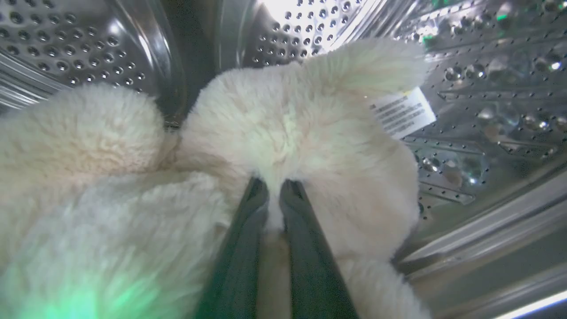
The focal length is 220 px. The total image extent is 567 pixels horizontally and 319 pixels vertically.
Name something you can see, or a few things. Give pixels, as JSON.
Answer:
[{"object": "perforated steel drum", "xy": [88, 44]}, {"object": "washing machine", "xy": [487, 230]}, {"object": "plush laundry", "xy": [288, 133]}]

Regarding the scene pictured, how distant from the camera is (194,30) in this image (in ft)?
0.810

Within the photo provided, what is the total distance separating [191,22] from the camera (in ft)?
0.789
